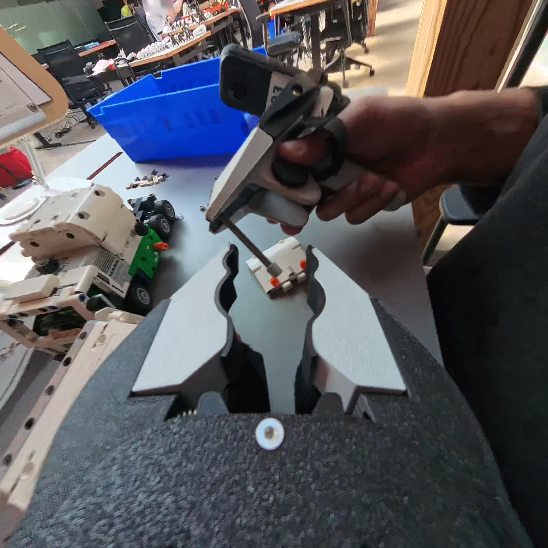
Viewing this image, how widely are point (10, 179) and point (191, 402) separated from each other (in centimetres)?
439.7

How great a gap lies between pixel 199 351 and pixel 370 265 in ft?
0.608

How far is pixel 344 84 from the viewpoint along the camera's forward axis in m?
2.615

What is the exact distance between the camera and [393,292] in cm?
19.3

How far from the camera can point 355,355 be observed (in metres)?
0.071

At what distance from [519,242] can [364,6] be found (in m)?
3.528

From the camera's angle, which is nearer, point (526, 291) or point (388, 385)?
point (388, 385)

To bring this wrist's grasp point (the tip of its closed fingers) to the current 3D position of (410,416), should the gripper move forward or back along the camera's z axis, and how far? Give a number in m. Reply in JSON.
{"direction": "back", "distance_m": 0.096}

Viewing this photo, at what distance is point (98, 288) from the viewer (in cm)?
18.5

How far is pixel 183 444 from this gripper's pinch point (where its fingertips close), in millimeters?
118

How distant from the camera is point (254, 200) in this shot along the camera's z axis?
0.574 ft

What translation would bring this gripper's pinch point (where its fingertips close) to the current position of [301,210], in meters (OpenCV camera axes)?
(0.022, -0.036, 0.031)

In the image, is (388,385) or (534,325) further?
(534,325)

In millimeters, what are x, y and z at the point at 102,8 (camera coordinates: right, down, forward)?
(-3541, -5484, 4743)

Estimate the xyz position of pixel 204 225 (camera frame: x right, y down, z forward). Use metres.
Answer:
(-0.093, -0.065, 0.306)

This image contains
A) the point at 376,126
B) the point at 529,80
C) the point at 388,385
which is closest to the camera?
the point at 388,385

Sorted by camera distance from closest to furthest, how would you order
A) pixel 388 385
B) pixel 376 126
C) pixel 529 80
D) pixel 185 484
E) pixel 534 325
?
pixel 185 484, pixel 388 385, pixel 534 325, pixel 376 126, pixel 529 80

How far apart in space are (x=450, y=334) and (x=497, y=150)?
0.141m

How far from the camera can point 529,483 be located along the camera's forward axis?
4.14 inches

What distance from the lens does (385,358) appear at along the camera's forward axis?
0.231ft

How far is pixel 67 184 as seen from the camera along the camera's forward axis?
18.76 inches

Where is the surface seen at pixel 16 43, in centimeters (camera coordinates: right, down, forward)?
(-40.0, -35.7, 35.7)

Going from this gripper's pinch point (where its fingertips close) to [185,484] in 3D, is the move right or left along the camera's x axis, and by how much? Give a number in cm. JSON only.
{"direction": "left", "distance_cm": 1.6}

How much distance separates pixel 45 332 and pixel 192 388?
20.9 centimetres

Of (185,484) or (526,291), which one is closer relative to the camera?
(185,484)

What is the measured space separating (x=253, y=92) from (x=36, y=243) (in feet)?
0.748

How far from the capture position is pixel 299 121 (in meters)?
0.156
